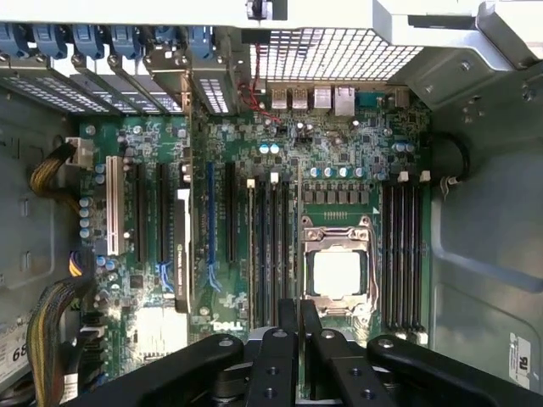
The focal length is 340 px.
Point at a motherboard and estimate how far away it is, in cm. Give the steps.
Location: (215, 218)
Opposite edges: (88, 248), (428, 219)
Apparent size = sqrt((428 - 88)**2 + (248 - 219)**2) = 341 px
Real size ~ 31.3 cm
Depth = focal length * real size / apparent size = 340 * 31.3 / 341 = 31.2 cm
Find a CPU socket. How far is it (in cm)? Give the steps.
Location: (342, 287)
Opposite edges: (339, 226), (342, 314)
Apparent size = sqrt((342 - 339)**2 + (314 - 226)**2) = 88 px
Real size ~ 8.2 cm
Depth = focal length * real size / apparent size = 340 * 8.2 / 88 = 31.7 cm
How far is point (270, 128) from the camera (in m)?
0.305
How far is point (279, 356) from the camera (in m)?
0.093
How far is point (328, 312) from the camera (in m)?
0.307
